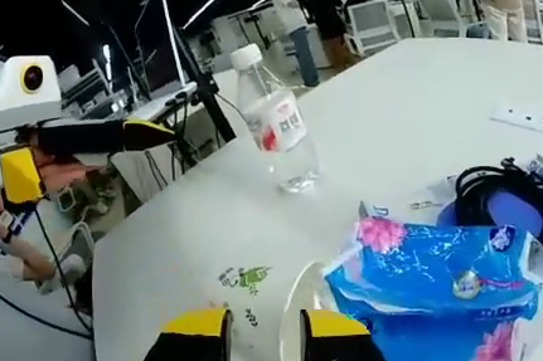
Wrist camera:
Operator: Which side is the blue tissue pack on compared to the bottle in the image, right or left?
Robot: Right
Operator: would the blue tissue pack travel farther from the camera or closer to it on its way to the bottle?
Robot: Farther
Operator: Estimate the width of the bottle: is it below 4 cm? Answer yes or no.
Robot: No
